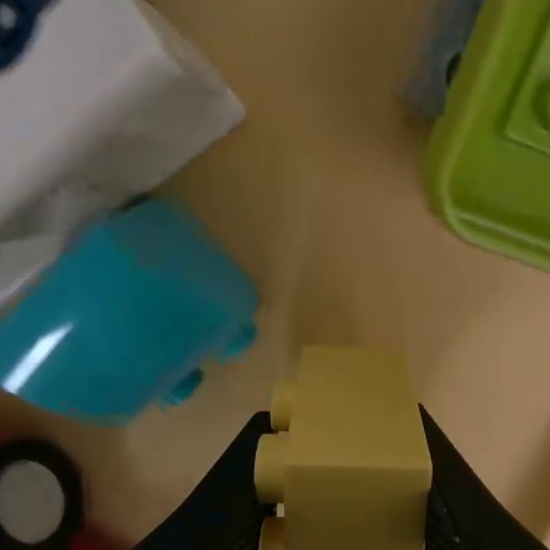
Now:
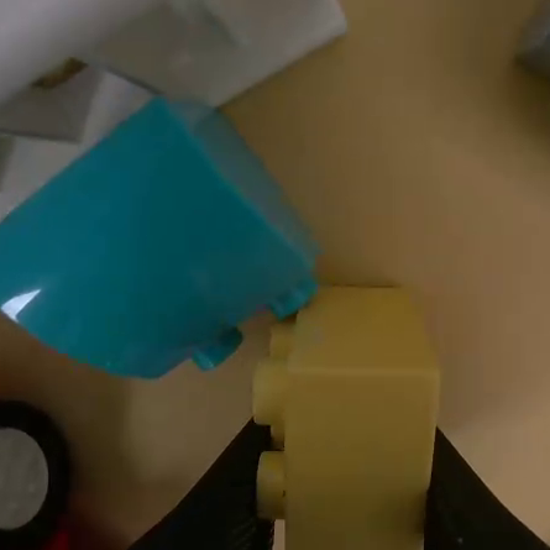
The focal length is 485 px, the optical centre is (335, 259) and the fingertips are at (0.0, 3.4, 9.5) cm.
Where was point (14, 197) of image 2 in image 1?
[0, 284]
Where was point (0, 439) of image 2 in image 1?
[18, 470]
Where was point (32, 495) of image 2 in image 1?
[51, 513]
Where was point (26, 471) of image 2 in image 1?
[44, 495]
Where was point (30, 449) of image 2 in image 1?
[45, 476]
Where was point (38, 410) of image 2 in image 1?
[48, 444]
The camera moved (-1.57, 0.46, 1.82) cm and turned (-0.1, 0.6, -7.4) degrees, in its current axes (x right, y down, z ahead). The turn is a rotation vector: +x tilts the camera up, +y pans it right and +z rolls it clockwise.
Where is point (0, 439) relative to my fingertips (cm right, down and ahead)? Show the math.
Same point in image 1: (18, 470)
Lens distortion: small
With the camera's turn undone = (18, 470) rotated by (0.1, -0.6, 7.4) degrees = (-14, 427)
Disparity in x = -14 - 0 = -14 px
Pixels from centre = -14 - 335 = -349 px
Depth = (focal length * move right - pixels from centre * move ahead) / disparity = (485 * (-1.57) - (-349) * 1.82) / (-14) = (-761.45 - (-635.18)) / (-14) = -126.27 / (-14) = 9.0 cm
Right of the camera = (x - centre x) * depth / focal length = (0 - 335) * 9.0 / 485 = -6.2 cm
Down from the camera = (y - centre y) * depth / focal length = (439 - 259) * 9.0 / 485 = 3.3 cm
Offset = (right, down, depth) - fingertips = (-6.2, 3.3, 9.0) - (0.0, 3.4, 9.5) = (-6.2, -0.1, -0.5) cm
Is that point where the fingertips would close? no
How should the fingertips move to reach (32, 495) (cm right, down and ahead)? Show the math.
Same point in image 1: (51, 513)
Lens distortion: small
With the camera's turn undone = (51, 513) rotated by (0.1, -0.6, 7.4) degrees = (14, 474)
Disparity in y = 474 - 495 = -21 px
Pixels from centre = 474 - 259 = 215 px
Depth = (focal length * move down - pixels from centre * move ahead) / disparity = (485 * 0.46 - 215 * 1.82) / (-21) = (223.1 - 391.3) / (-21) = -168.2 / (-21) = 8.0 cm
Right of the camera = (x - centre x) * depth / focal length = (32 - 335) * 8.0 / 485 = -5.0 cm
Down from the camera = (y - centre y) * depth / focal length = (495 - 259) * 8.0 / 485 = 3.9 cm
Offset = (right, down, depth) - fingertips = (-5.0, 3.9, 8.0) - (0.0, 3.4, 9.5) = (-5.0, 0.5, -1.5) cm
Is that point where the fingertips would close? no
